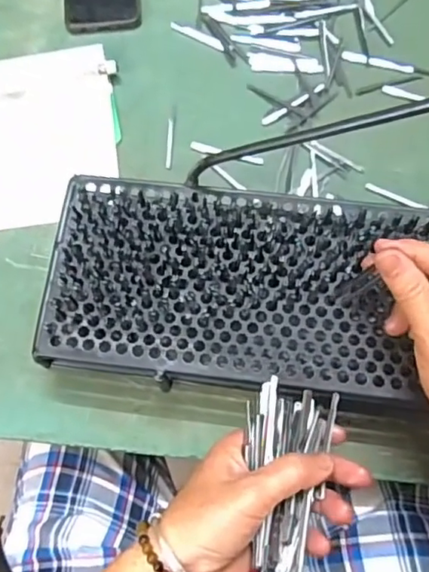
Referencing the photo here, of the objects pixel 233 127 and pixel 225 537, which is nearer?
pixel 225 537

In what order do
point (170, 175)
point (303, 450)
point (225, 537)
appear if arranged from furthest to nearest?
point (170, 175), point (303, 450), point (225, 537)

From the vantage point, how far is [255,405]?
35.8 centimetres

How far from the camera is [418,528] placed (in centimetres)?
44.8

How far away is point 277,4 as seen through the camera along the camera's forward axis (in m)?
0.550

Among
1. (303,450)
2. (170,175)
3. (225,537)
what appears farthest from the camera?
(170,175)

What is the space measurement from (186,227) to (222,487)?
0.184 metres

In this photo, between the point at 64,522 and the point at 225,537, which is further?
the point at 64,522

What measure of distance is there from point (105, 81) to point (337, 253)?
0.947 ft

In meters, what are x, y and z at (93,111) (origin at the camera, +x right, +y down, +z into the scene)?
(-0.116, -0.167, 0.523)

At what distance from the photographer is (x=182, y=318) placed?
1.291 ft

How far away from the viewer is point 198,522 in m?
0.311

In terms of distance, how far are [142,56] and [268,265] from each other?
11.01 inches

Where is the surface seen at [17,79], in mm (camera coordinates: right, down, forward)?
(-189, -199, 525)

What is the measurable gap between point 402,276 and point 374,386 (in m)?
0.087

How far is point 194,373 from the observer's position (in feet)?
1.254

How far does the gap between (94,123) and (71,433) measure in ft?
0.927

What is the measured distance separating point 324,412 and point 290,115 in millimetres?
284

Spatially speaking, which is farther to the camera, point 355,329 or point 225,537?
point 355,329

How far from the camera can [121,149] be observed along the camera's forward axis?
20.24 inches

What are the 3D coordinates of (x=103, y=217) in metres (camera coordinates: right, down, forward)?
(-0.083, -0.052, 0.415)

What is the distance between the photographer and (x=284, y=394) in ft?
1.225
